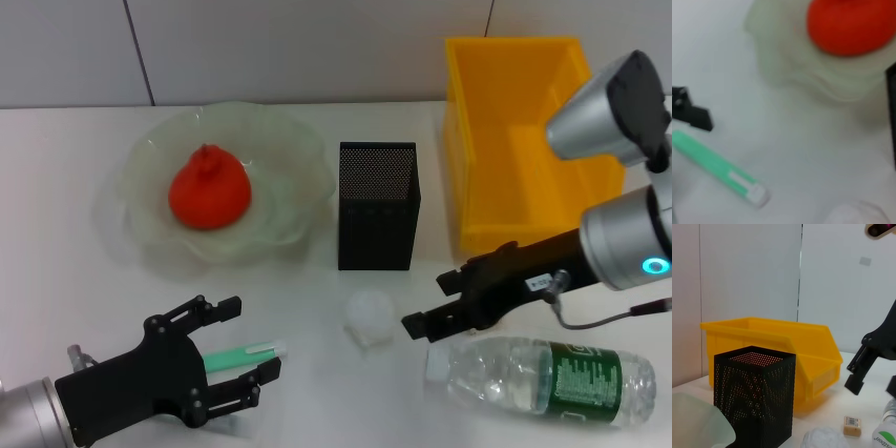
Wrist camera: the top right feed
Judging by the image, how wide do you think the glue stick located at <716, 167> is?
=> 17 mm
camera to the glue stick located at <716, 167> distance pls
Options: 202 mm | 350 mm
=> 350 mm
